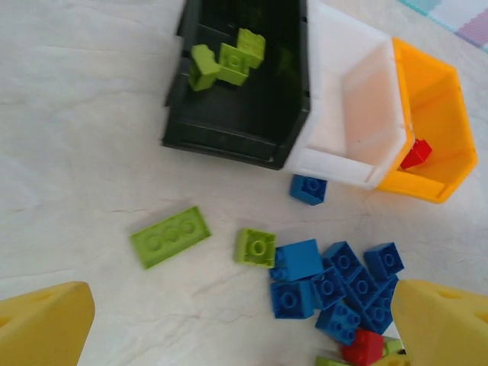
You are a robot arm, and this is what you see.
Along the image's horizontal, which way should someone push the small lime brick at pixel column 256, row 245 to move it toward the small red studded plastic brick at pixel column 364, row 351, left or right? Right.
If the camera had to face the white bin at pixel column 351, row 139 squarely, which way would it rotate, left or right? Right.
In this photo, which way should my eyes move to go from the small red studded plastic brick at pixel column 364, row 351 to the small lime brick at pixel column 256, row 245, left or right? Left.
